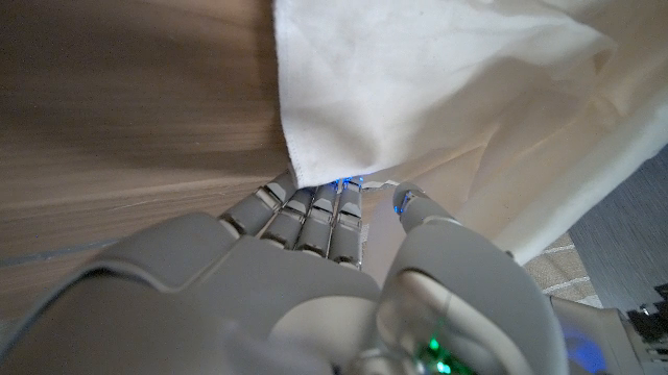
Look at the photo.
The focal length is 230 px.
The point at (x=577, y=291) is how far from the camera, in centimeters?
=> 76.8 centimeters
